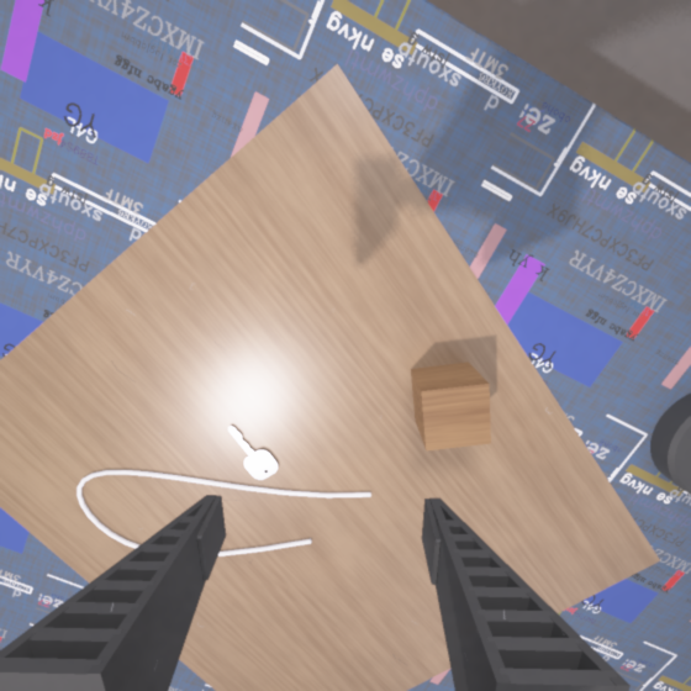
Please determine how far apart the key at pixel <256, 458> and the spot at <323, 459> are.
I get 2 inches.
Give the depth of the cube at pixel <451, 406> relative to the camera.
10 inches or so.
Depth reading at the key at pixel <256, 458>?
The camera is 12 inches from the key at pixel <256, 458>.
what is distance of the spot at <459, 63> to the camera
That's 9 inches.
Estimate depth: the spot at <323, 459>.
13 inches, roughly.
